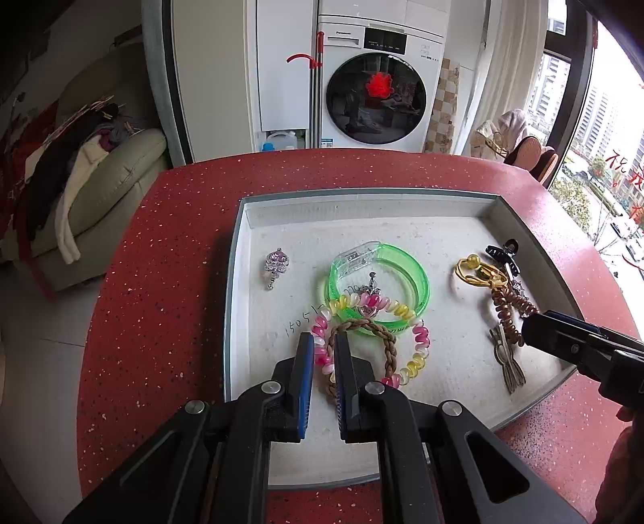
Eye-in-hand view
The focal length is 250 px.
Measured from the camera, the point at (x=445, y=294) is 183mm away.
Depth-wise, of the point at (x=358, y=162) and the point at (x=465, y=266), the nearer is the point at (x=465, y=266).
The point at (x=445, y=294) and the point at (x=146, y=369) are 239mm apart.
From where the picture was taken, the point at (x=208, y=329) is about 165mm away.
